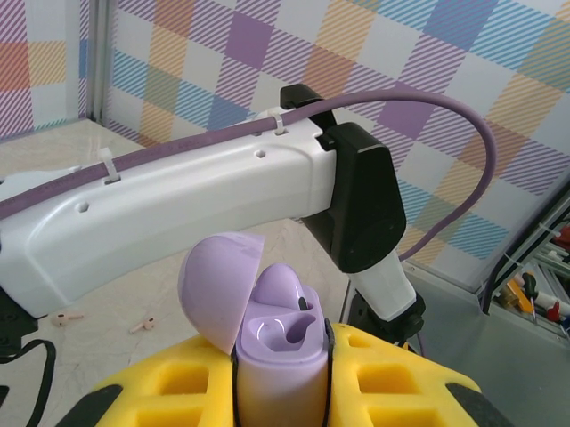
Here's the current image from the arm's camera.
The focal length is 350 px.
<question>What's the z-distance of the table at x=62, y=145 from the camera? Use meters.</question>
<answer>0.718 meters</answer>
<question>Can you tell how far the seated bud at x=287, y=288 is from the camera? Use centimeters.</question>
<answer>9.1 centimeters</answer>
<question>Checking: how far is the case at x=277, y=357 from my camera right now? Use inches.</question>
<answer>2.6 inches</answer>
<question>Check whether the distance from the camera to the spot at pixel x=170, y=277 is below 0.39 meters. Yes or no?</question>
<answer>no</answer>
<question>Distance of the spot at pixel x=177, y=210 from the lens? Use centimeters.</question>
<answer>18.3 centimeters</answer>
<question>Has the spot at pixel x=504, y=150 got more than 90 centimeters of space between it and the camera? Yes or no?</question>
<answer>no</answer>
